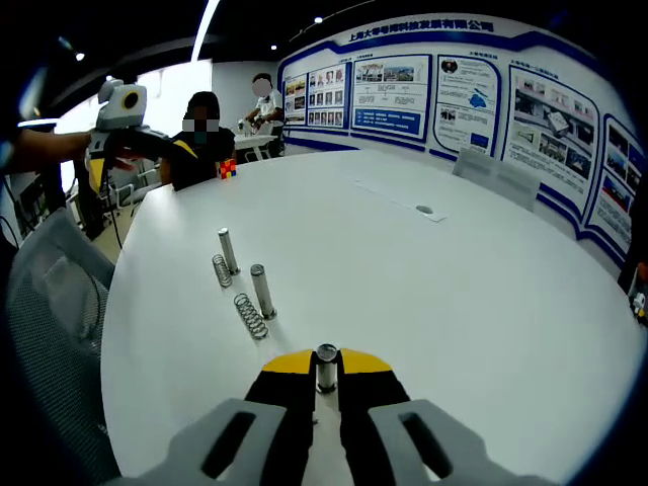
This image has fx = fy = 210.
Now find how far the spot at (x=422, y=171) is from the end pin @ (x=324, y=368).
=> ~0.864 metres
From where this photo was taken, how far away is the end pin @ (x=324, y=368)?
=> Its depth is about 0.112 metres.
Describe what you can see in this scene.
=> A gripper with yellow-tipped fingers is over a large white table, with a metal pin between its fingertips and more metal pins and coil springs lying nearby. Two people are in the background on the left, and another handheld device is held up at the left side. A wall covered in blue and white display panels curves around behind the table.
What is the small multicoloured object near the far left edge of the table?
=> It looks like a puzzle cube with coloured squares.
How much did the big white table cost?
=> Can't tell from a photo.
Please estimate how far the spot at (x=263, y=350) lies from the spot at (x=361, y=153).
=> The distance is about 1.069 metres.
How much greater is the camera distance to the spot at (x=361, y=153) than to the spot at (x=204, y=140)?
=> Estimated 0.268 metres.
